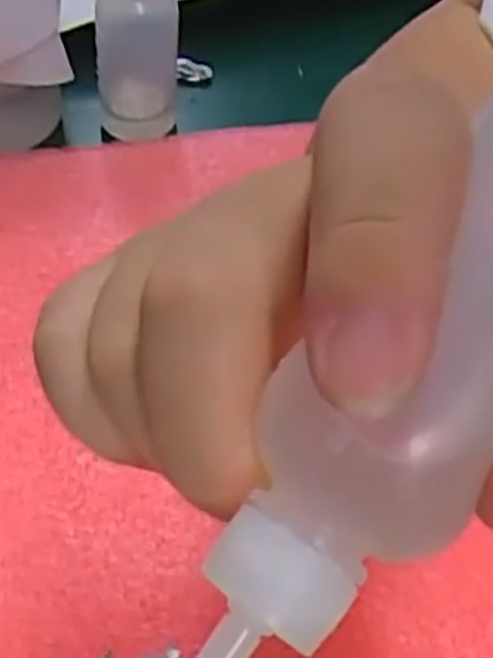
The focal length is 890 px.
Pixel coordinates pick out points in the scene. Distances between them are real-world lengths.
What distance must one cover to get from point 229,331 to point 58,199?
0.260 meters

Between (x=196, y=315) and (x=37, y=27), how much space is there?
0.277m

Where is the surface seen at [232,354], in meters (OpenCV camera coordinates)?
(-0.002, 0.003, 0.123)

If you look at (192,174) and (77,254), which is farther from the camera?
(192,174)

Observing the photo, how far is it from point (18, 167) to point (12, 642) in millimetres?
204

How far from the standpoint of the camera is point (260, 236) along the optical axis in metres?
0.135

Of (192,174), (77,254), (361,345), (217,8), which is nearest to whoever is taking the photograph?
(361,345)

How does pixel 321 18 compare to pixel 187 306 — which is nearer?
pixel 187 306

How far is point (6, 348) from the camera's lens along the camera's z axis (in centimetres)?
31.7

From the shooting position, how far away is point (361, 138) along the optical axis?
0.113 meters

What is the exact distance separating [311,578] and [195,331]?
3.6 centimetres

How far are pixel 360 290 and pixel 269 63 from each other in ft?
1.195

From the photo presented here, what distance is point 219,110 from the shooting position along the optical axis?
1.464ft

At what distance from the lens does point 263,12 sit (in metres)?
0.444

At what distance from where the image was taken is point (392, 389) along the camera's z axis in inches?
4.19

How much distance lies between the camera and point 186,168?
1.274ft

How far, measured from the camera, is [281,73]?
0.452 m

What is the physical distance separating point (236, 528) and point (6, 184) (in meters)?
0.280

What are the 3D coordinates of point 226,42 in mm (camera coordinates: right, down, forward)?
(-10, -142, 441)

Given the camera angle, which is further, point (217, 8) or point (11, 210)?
point (217, 8)

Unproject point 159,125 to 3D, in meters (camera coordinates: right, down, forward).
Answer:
(-0.040, -0.093, 0.404)

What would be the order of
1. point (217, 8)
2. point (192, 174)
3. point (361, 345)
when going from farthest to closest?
point (217, 8), point (192, 174), point (361, 345)

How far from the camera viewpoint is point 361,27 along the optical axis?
0.462 meters
